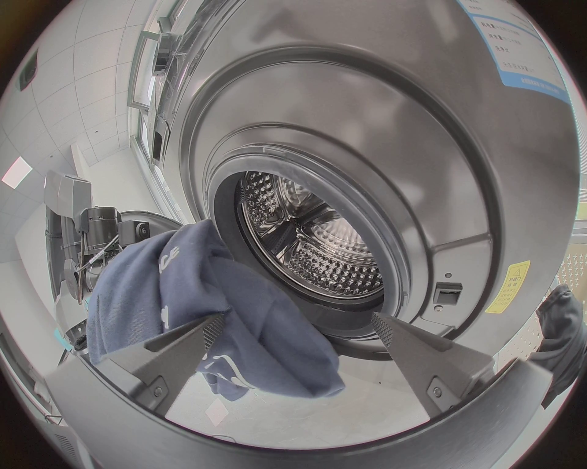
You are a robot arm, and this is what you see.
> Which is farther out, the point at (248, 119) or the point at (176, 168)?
point at (176, 168)
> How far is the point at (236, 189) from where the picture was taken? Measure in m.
0.257
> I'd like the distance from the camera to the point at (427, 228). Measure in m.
0.083
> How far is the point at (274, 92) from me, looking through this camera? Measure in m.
0.084
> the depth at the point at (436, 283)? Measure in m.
0.096
